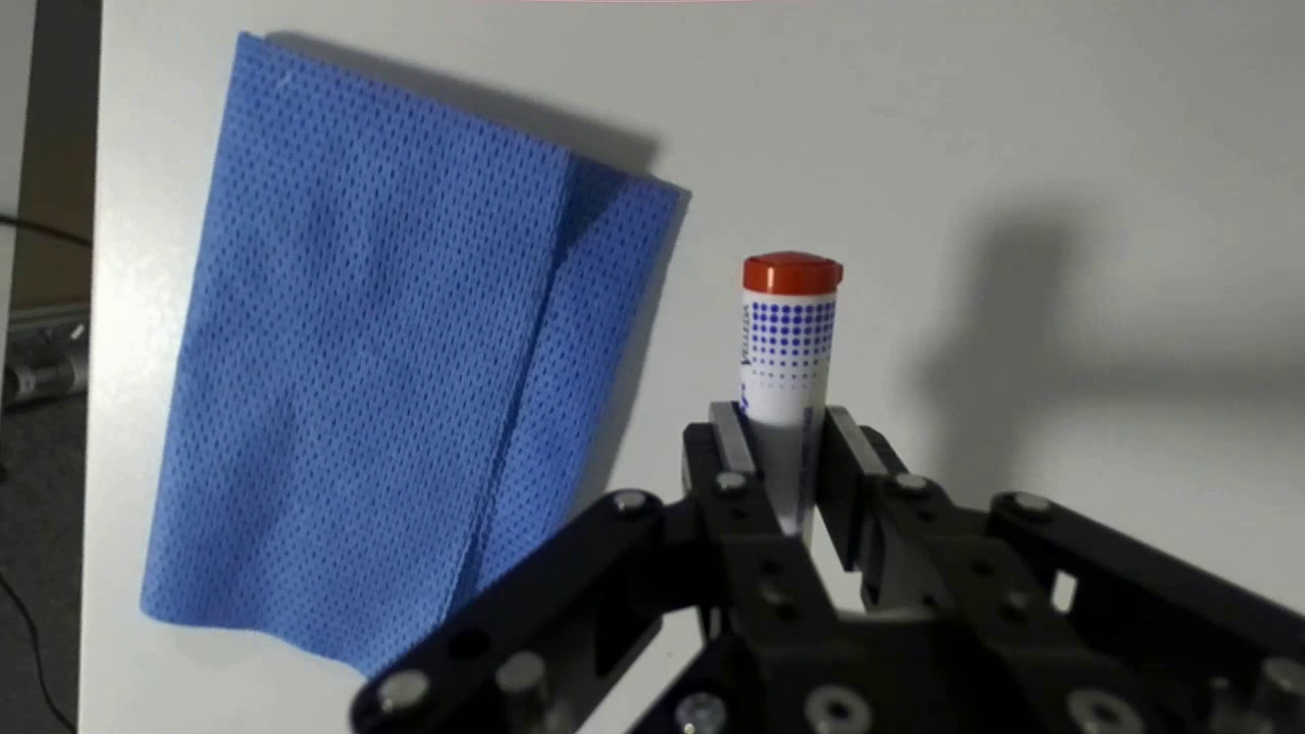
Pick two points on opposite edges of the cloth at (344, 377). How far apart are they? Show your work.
True size: about 12.6 cm
Edge pixels: (186, 321), (584, 462)
Apparent size = sqrt((584 - 186)^2 + (462 - 321)^2) = 422 px
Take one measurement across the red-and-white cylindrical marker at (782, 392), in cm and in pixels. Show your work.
True size: about 1.8 cm
Edge pixels: (741, 388), (825, 398)
Apparent size = sqrt((825 - 741)^2 + (398 - 388)^2) = 85 px
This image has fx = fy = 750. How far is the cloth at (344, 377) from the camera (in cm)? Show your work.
Distance from the camera = focal length * true size / apparent size = 750 * 12.6 / 422 = 22.4 cm
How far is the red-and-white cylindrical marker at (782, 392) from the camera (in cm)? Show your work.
Distance from the camera = focal length * true size / apparent size = 750 * 1.8 / 85 = 15.9 cm
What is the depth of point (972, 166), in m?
0.202
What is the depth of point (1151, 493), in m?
0.218
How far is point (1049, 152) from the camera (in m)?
0.199
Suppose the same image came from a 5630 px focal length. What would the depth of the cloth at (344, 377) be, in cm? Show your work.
Distance from the camera = focal length * true size / apparent size = 5630 * 12.6 / 422 = 168.1 cm
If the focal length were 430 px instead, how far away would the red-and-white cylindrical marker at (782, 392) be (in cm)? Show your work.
Distance from the camera = focal length * true size / apparent size = 430 * 1.8 / 85 = 9.1 cm
